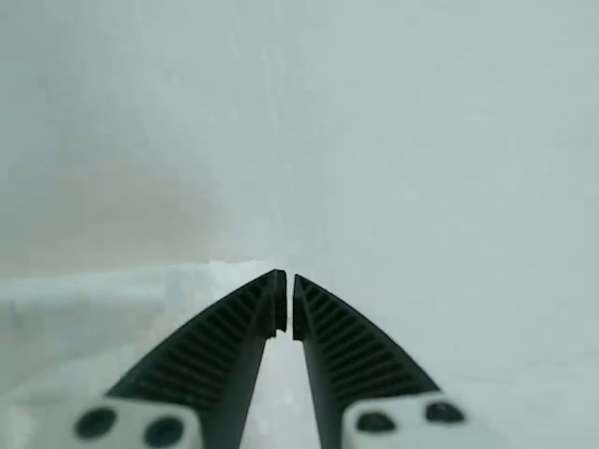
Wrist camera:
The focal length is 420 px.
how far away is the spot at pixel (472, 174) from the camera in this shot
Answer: 0.190 m
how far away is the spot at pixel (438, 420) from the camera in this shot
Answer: 0.075 m
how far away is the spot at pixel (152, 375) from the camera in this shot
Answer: 0.087 m
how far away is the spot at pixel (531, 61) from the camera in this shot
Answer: 0.185 m
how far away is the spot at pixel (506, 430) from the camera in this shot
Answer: 0.197 m
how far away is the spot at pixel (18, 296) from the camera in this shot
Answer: 0.195 m
